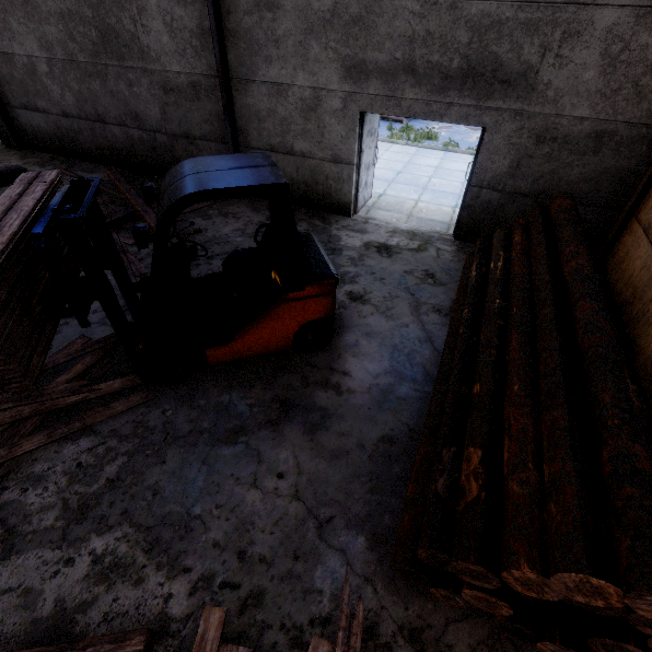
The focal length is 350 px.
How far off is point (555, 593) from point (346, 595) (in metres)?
1.58

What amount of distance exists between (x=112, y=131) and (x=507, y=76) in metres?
9.57

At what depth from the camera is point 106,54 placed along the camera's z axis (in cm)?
811

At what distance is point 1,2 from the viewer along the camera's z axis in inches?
330

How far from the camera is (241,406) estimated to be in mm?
4315

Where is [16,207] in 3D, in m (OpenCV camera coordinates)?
(-3.08, -1.19, 3.57)

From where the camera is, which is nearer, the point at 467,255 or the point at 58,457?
the point at 58,457

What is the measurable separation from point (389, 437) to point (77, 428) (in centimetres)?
350

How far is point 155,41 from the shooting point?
747 cm

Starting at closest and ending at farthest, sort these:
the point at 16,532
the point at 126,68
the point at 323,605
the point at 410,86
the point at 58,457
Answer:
the point at 323,605, the point at 16,532, the point at 58,457, the point at 410,86, the point at 126,68

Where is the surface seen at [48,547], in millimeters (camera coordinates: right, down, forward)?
(-2447, 1957, 3208)

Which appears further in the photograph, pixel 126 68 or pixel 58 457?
pixel 126 68

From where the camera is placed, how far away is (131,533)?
329cm

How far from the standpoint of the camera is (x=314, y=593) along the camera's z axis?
9.74ft

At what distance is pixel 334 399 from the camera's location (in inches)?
173

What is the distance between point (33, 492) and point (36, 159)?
36.9ft

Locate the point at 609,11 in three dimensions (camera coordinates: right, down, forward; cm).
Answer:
(394, -436, 466)

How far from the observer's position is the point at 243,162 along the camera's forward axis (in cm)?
383

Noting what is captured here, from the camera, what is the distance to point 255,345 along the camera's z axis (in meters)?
4.52

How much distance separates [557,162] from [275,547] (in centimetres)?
717

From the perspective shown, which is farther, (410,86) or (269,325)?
(410,86)

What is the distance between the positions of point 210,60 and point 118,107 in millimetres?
3264

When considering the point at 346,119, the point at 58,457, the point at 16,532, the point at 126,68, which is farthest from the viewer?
the point at 126,68
